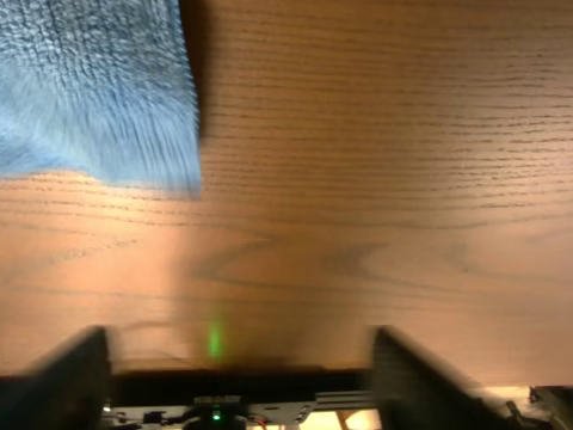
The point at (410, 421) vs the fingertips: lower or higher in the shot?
The point at (410, 421) is lower in the shot.
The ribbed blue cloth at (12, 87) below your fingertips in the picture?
No.
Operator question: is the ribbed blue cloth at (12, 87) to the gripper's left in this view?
yes
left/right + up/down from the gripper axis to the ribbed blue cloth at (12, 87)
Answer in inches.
It's 3.7 inches to the left and 2.0 inches up.
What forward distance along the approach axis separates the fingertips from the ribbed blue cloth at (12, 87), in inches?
Looks like 3.8 inches.
